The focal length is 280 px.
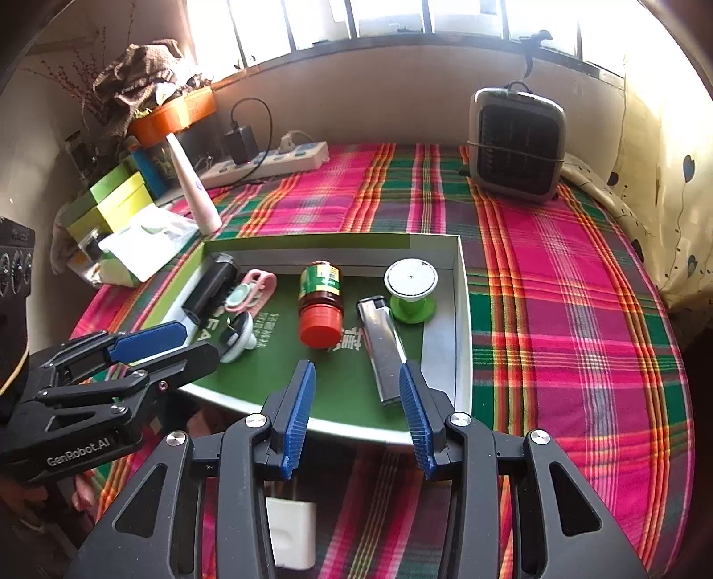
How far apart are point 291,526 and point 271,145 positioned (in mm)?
685

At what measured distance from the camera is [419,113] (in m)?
0.411

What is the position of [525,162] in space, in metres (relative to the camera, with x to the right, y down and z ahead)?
(0.192, -0.153, 0.236)

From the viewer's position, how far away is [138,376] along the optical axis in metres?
0.091

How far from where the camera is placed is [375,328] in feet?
0.581

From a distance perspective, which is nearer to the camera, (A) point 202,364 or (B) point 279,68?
(A) point 202,364

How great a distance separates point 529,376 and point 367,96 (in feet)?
1.709

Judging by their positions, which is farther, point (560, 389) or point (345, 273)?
point (345, 273)

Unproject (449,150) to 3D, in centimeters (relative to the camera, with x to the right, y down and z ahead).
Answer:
(16.2, -25.3, 39.7)

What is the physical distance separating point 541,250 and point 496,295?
0.086 metres

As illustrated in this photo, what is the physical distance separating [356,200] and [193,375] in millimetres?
262

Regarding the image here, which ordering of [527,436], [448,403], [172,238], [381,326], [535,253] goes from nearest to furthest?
[527,436] → [448,403] → [381,326] → [535,253] → [172,238]

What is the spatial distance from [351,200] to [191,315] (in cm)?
21.8

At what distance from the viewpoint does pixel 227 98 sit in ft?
1.598

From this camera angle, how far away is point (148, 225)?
310 millimetres

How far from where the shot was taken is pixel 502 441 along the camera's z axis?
7.0cm

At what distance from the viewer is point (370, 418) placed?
0.149 m

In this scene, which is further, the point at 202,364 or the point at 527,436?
the point at 202,364

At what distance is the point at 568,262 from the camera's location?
204 millimetres

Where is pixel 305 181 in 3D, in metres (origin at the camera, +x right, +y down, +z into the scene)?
(-0.073, -0.173, 0.373)

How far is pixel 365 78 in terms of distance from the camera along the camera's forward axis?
39.1cm

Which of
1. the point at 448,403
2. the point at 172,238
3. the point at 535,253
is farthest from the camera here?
the point at 172,238

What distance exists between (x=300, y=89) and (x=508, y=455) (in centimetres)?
63.7
